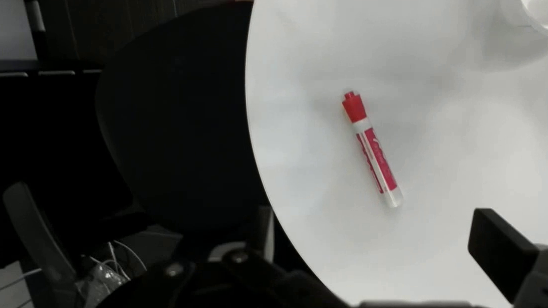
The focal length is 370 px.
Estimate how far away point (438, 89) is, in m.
0.334
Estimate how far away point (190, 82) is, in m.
0.685
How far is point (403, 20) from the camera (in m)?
0.328
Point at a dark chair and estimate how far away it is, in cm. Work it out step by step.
Position in the image: (178, 125)
Edge pixels: (170, 20), (187, 233)
Span in the image = √((187 − 170)² + (233 − 20)²) = 214 px
True span ≈ 42.7 cm
Distance = focal length × true span / span in the image = 370 × 42.7 / 214 = 73.8 cm
